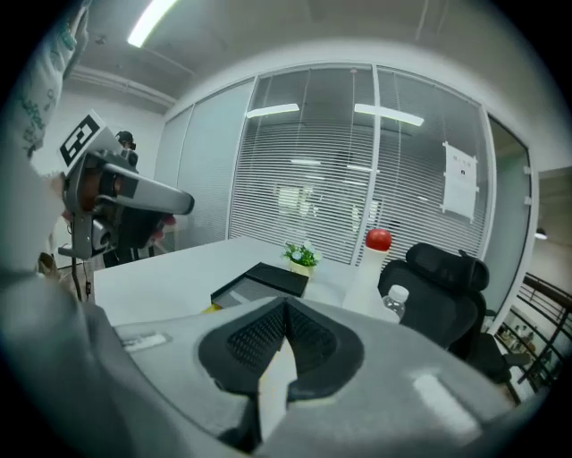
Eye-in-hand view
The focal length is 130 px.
What depth would a depth sensor at the camera report for the spot at (213, 132)? In inches, please. 49.2 in
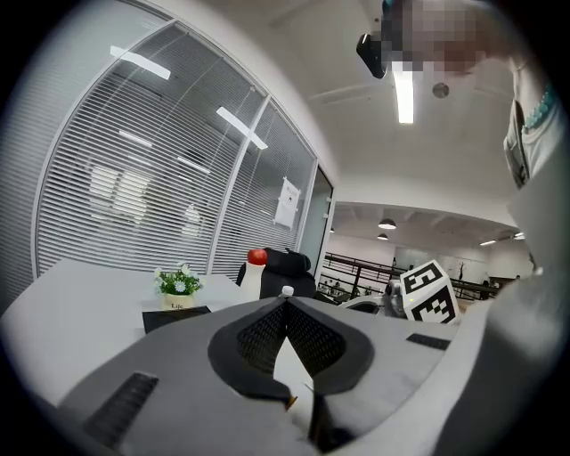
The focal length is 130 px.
What depth would a depth sensor at the camera report for the box at (175, 316)? In inches, please. 10.6 in
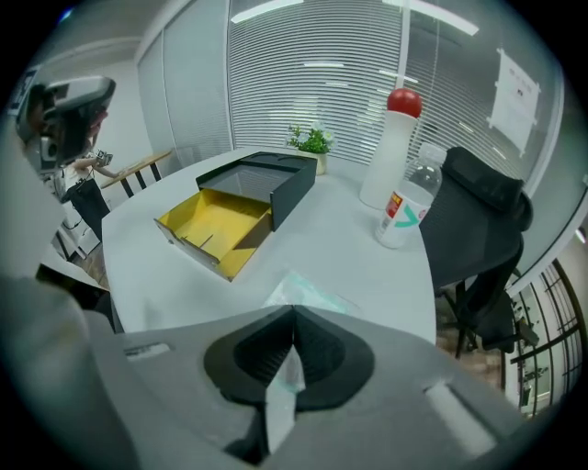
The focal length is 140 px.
What depth would a depth sensor at the camera report for the black box at (266, 179)? In inches, please. 11.2 in
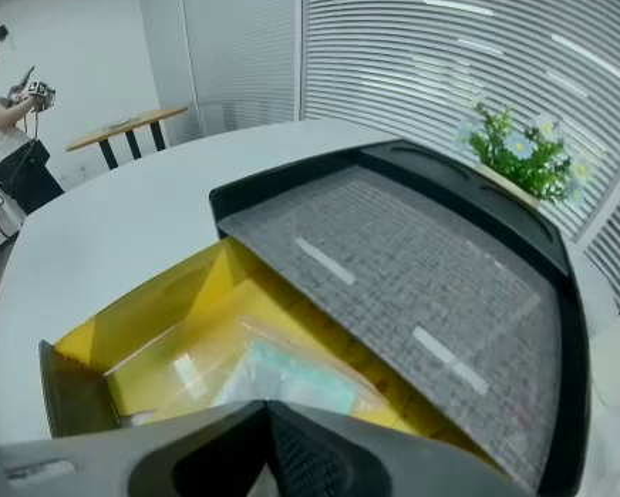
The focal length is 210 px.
What depth would a depth sensor at the camera report for the spot at (172, 407)? In inches, please. 3.3 in
